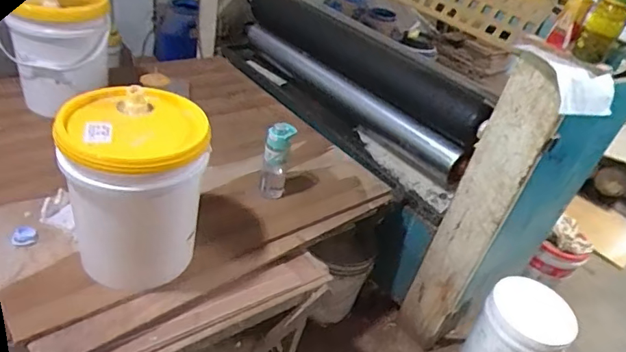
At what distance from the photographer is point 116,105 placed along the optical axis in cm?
98.9

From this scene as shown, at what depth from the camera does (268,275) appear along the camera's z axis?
1.231 meters

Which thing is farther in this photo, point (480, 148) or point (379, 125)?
point (379, 125)

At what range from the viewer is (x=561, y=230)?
193.1 cm

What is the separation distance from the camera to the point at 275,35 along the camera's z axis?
219.2cm

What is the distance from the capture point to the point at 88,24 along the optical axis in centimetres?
127.3

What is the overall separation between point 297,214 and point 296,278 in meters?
0.183

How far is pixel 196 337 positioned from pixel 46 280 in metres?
0.362

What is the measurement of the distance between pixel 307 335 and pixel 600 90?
128.7cm

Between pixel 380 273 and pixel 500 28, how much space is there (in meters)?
1.026

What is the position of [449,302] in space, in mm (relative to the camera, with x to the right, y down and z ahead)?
(471, 435, 1616)

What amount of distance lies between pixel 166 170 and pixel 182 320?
0.384 m

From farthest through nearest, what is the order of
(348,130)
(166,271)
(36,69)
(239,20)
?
(239,20)
(348,130)
(36,69)
(166,271)

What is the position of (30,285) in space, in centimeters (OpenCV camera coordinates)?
(-62.5, 24.3, 103.8)

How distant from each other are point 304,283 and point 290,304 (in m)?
0.069

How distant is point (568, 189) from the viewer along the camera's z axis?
157.9cm

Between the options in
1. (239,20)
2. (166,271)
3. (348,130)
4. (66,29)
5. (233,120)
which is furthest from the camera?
(239,20)

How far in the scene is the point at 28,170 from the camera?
4.095 ft

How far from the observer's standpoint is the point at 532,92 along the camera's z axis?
4.140 feet

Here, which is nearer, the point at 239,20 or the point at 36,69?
the point at 36,69

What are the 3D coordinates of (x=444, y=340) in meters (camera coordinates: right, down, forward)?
(0.526, 0.658, 1.873)

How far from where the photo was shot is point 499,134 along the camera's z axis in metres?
1.358

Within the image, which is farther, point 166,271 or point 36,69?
point 36,69
